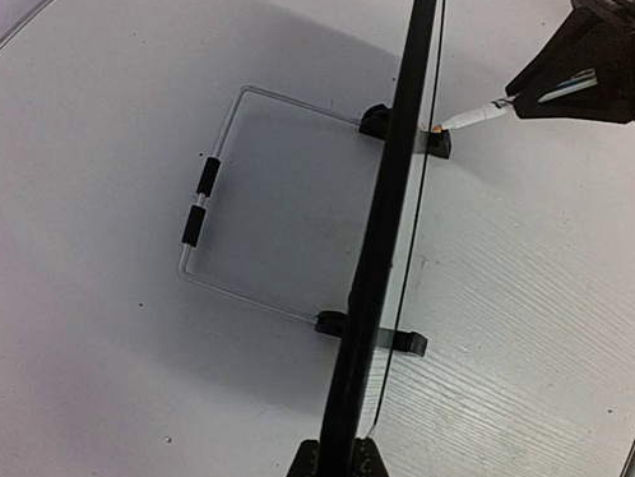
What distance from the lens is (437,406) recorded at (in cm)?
27.6

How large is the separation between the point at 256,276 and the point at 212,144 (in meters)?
0.108

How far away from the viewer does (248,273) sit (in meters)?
0.294

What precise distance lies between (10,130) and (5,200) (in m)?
0.068

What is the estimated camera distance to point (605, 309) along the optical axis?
30.9 cm

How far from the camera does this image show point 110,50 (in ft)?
1.122

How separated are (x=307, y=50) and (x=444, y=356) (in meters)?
0.275

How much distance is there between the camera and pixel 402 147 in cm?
7.9

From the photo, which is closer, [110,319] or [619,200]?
[110,319]

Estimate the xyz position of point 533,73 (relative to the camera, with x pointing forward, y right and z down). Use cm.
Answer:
(23.4, 13.4, -10.3)

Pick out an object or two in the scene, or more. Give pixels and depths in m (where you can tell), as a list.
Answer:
- wire stand (209, 175)
- marker (474, 117): 0.259 m

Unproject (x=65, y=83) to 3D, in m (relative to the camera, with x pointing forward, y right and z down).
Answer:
(0.328, -0.227, -0.137)

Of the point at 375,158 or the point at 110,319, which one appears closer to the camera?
the point at 110,319

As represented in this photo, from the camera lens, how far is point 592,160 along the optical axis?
354mm

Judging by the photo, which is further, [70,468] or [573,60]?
[70,468]

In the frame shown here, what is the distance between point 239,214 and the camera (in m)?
0.306

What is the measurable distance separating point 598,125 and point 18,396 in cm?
56.5

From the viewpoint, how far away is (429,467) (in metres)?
0.263
